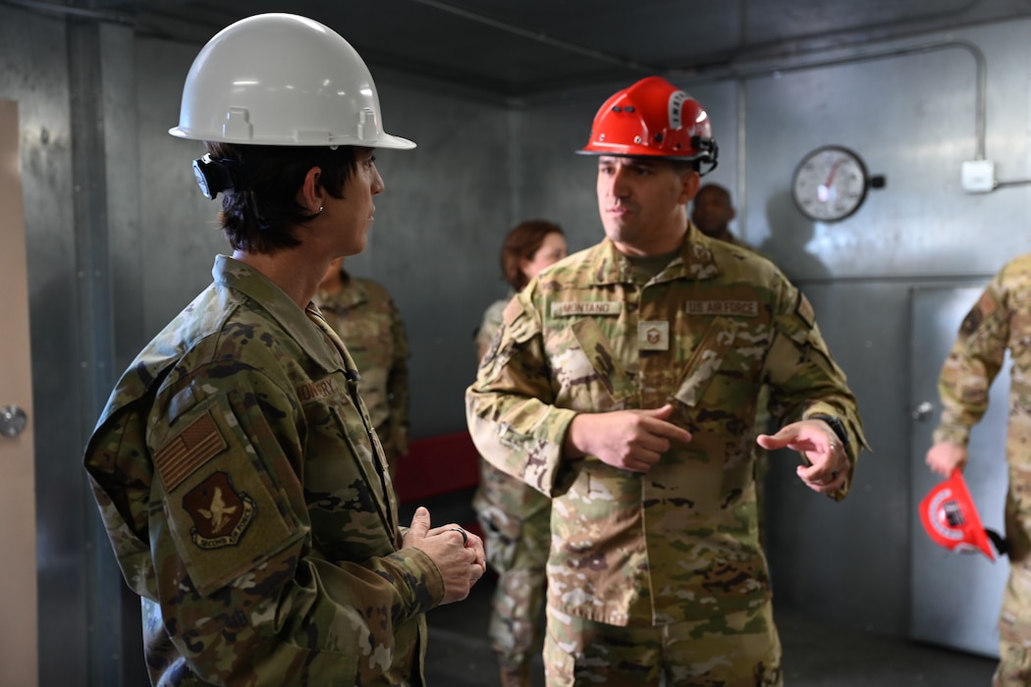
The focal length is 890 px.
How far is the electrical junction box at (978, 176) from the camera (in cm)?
401.6
